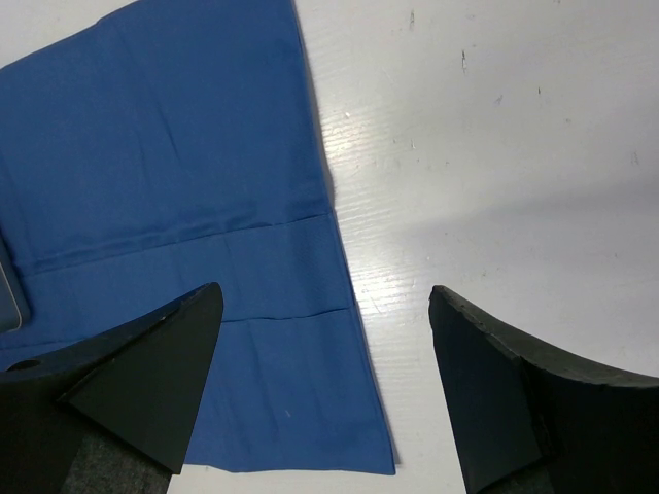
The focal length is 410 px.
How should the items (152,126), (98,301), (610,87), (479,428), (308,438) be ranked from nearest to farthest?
(479,428)
(610,87)
(152,126)
(308,438)
(98,301)

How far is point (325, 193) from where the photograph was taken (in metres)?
0.259

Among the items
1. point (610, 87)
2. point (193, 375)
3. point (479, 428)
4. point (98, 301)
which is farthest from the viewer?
point (98, 301)

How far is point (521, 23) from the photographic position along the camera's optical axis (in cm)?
20.7

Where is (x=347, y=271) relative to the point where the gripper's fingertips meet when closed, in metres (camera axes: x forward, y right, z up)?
(0.120, 0.012, 0.001)

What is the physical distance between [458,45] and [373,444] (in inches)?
10.53

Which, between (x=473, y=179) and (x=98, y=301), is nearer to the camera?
(x=473, y=179)

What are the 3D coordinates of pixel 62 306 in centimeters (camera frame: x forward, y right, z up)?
(36.2, -24.9, -5.5)

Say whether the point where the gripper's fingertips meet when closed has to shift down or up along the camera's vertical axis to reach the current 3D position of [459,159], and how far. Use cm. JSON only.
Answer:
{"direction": "up", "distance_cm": 6.8}

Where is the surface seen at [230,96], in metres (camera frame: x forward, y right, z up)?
(0.265, -0.071, 0.098)

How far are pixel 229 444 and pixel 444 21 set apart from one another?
0.346m

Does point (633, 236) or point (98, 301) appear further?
point (98, 301)

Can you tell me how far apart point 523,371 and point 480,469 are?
37 mm

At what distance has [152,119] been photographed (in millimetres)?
287

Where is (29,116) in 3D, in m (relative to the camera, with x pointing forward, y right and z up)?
(0.323, -0.249, 0.104)

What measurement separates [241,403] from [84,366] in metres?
0.272

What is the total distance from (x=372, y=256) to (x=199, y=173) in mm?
136

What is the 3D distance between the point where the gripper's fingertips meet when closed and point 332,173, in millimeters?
126

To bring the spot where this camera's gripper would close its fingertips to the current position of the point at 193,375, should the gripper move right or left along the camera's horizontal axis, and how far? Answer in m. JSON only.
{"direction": "left", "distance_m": 0.038}

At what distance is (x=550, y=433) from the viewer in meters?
0.063

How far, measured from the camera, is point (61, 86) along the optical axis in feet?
1.003

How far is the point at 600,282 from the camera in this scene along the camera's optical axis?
0.736ft

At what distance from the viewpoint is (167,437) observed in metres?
0.103

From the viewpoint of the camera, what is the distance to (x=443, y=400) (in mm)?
271

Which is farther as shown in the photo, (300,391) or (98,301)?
(98,301)

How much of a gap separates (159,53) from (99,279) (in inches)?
7.53

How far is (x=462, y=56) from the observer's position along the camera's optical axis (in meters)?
0.219
